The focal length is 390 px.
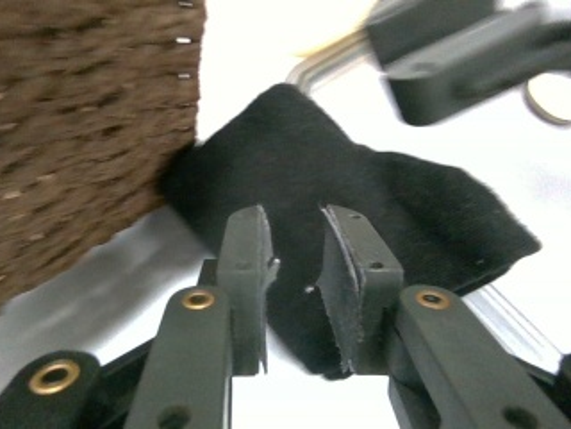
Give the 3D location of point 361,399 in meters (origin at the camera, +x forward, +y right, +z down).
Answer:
(0.141, 0.027, 0.066)

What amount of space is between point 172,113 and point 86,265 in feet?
0.21

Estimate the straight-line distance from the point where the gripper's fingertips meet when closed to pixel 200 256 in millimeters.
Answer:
49

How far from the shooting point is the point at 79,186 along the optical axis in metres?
0.11

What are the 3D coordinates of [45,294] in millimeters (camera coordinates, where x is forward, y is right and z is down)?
(127, -83, 27)

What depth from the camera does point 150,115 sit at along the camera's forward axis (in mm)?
104

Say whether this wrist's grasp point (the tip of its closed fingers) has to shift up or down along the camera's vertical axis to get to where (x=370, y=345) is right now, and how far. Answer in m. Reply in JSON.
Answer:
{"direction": "down", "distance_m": 0.017}

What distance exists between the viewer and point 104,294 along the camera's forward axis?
0.13 metres

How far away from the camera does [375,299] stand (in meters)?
0.07

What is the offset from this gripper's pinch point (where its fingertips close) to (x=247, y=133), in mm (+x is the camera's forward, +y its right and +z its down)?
(20, -15, -36)

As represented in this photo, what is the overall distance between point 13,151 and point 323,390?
0.12 meters

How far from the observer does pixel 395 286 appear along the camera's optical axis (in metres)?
0.07

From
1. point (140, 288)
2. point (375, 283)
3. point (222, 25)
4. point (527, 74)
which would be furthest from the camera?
point (222, 25)

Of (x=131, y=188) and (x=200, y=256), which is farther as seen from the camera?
(x=200, y=256)

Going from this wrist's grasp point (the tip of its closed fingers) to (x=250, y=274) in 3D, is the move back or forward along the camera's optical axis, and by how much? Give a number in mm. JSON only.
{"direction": "back", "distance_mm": 46}

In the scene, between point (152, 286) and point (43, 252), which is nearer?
point (43, 252)

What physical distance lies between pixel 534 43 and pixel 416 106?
0.03 meters

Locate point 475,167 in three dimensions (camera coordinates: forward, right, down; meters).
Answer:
(0.203, 0.096, -0.024)

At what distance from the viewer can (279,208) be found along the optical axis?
12.0cm

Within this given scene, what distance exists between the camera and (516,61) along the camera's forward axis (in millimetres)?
107

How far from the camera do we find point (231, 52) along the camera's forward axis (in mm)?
195

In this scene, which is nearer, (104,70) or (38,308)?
(104,70)

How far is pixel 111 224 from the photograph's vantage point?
13.0cm

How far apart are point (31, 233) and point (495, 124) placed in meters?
0.23

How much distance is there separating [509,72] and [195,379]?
10.9 cm

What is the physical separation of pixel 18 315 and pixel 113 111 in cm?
8.2

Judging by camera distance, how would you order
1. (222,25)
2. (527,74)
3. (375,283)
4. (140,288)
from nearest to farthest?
(375,283)
(527,74)
(140,288)
(222,25)
